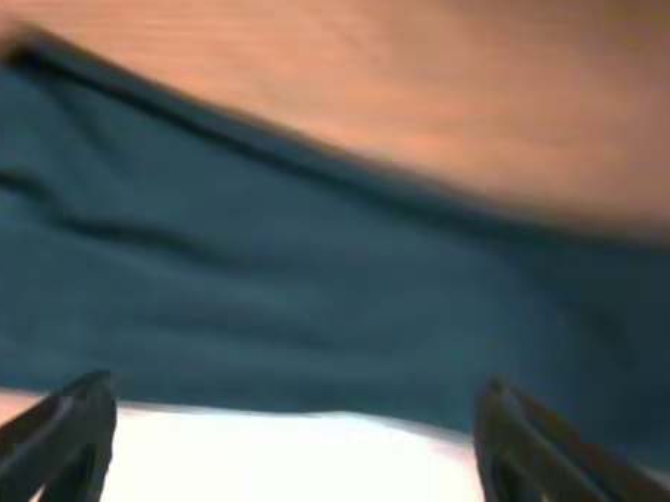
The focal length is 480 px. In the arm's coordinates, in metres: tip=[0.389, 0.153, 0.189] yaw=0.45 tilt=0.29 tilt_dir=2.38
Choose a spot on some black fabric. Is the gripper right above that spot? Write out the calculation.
Black fabric: at (81, 228)
Spot straight below the gripper: (331, 243)
Gap right in the picture ≈ -0.162 m
Gap up in the picture ≈ 0.006 m
Picture right, in the arm's axes = (cos(yaw), sin(yaw)) = (cos(0.45), sin(0.45)) = (0.900, 0.435)
Picture up, in the arm's axes = (-sin(yaw), cos(yaw)) = (-0.435, 0.900)
Move = gap right × picture right + gap up × picture up = -0.162 × (0.900, 0.435) + 0.006 × (-0.435, 0.900) = (-0.148, -0.065) m
New position = tip + move = (0.389, 0.153) + (-0.148, -0.065) = (0.241, 0.088) m
Length of the move = √((-0.148)² + (-0.065)²) = 0.162 m
Lined up (within 0.02 m)? 0.162 ≥ 0.02, so no
